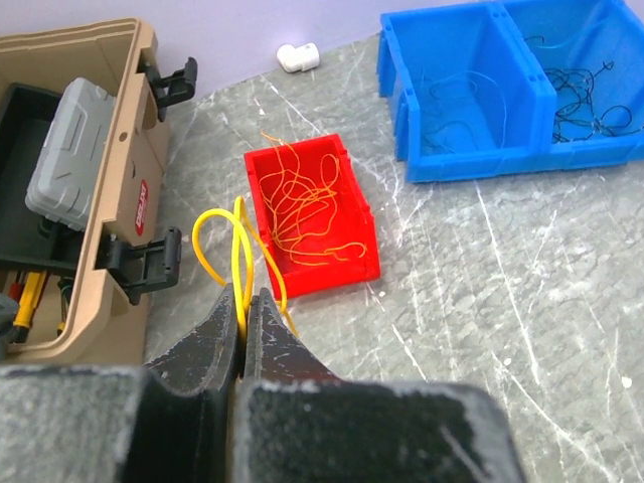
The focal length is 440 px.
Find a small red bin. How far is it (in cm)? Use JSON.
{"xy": [351, 267], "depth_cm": 47.3}
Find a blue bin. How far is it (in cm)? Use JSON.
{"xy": [532, 86], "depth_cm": 49.2}
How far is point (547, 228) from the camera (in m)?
0.518
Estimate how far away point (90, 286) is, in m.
0.342
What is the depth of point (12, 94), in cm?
57.9
